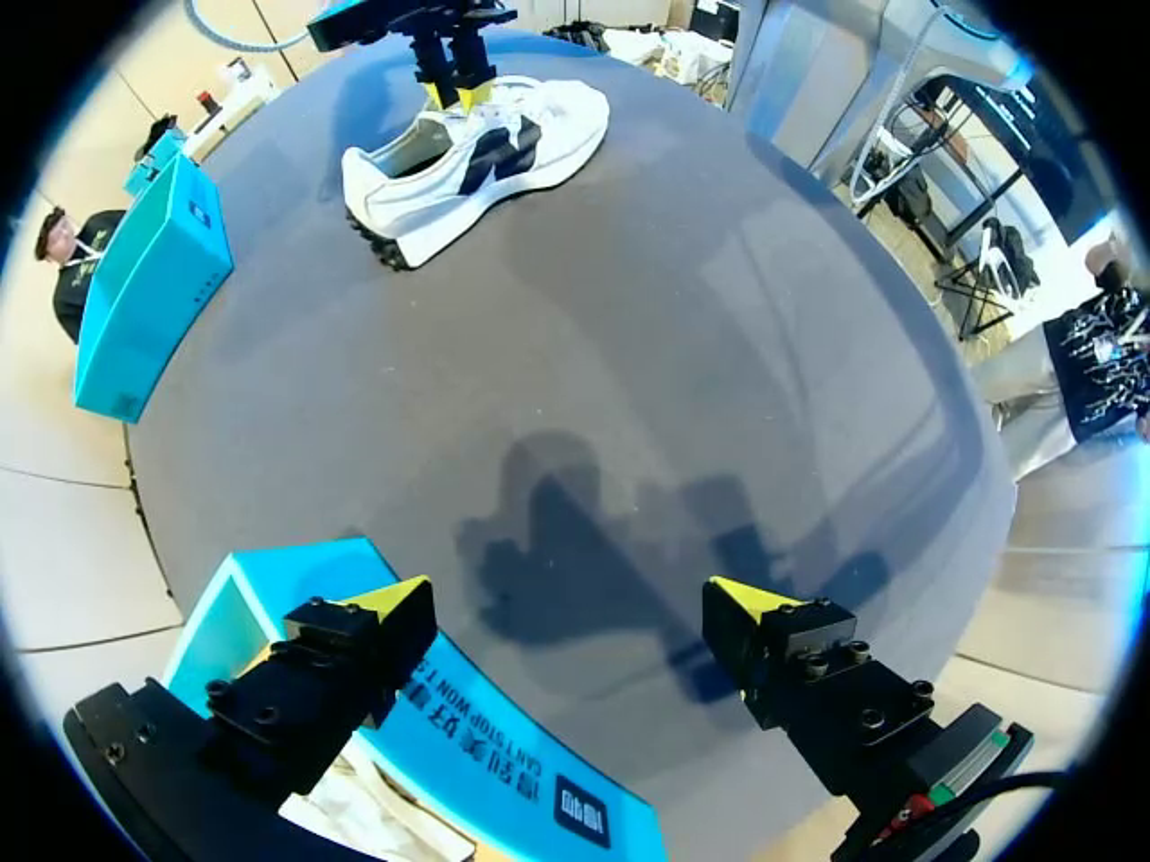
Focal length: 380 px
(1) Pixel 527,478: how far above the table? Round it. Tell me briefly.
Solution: It's 0 cm up.
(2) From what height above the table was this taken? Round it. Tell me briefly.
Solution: It's 27 cm up.
